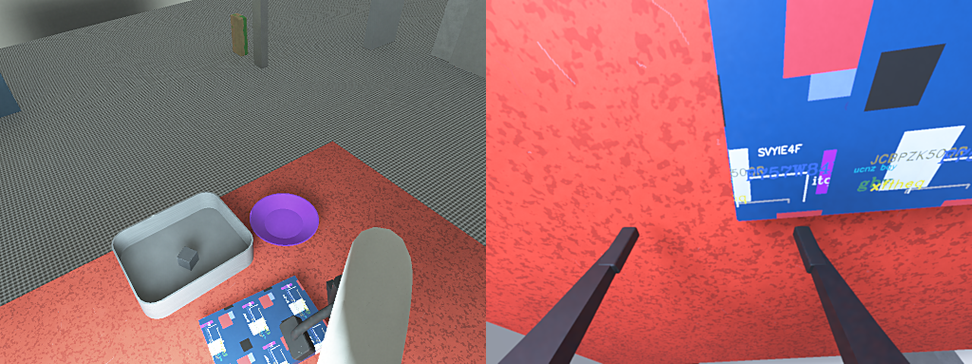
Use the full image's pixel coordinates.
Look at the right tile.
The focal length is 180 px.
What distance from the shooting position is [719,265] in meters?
0.170

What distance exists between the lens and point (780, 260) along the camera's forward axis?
16.4 centimetres

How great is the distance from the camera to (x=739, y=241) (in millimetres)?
149

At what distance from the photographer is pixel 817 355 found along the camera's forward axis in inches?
13.71

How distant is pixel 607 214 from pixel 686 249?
0.223 ft

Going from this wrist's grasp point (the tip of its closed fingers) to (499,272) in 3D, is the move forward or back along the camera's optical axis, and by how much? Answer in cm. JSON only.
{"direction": "forward", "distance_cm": 6.8}

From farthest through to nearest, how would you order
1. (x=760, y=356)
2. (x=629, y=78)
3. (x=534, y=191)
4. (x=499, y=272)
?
1. (x=760, y=356)
2. (x=499, y=272)
3. (x=534, y=191)
4. (x=629, y=78)

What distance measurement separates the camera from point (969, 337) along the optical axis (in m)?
0.279

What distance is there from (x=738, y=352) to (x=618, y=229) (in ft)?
1.197

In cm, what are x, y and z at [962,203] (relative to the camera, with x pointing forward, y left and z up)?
(9.8, -12.9, -1.2)

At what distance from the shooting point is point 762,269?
174 millimetres

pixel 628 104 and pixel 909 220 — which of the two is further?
pixel 909 220

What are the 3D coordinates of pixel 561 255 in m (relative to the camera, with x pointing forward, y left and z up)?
(0.163, 0.154, -0.067)

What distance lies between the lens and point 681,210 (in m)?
0.129

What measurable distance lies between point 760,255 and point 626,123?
0.143 m

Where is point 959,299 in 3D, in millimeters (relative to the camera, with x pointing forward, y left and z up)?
(204, -265, -135)

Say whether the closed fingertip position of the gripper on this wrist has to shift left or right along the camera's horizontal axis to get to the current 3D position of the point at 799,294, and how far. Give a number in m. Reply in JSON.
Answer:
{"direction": "right", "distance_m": 0.089}

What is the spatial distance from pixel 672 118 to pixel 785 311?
0.262 metres

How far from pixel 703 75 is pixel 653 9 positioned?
1.10 inches

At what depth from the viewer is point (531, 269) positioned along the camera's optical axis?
0.179 metres

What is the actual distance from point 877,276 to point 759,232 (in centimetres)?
14.0

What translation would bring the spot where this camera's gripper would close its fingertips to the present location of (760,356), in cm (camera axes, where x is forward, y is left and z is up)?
(24.2, -7.2, -31.9)

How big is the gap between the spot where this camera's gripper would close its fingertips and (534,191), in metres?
0.126

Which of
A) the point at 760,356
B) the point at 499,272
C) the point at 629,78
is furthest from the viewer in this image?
the point at 760,356

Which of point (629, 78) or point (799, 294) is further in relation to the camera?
point (799, 294)

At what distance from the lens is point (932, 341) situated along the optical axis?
28.9cm

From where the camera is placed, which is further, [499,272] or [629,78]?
[499,272]
